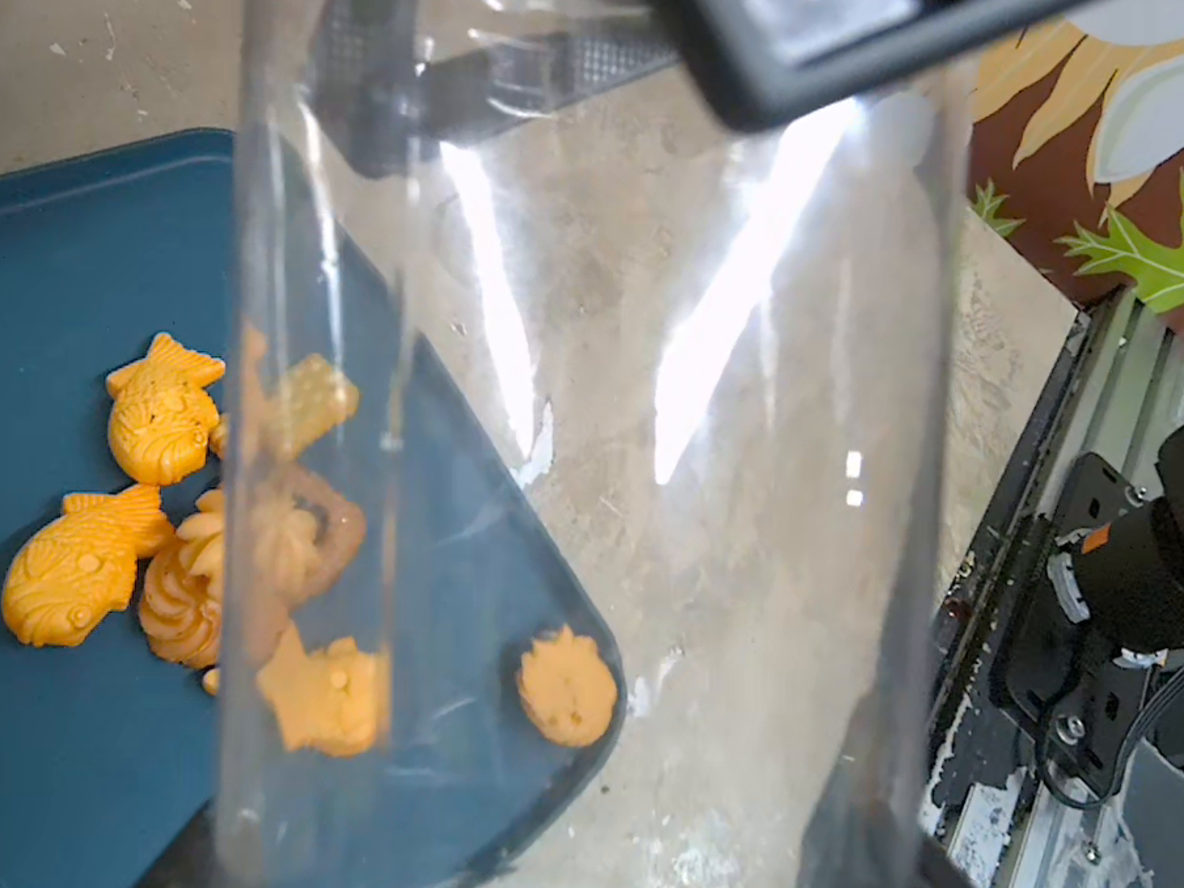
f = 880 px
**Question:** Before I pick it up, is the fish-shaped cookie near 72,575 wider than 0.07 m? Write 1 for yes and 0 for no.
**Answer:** 0

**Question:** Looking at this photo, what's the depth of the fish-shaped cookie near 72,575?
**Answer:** 0.279 m

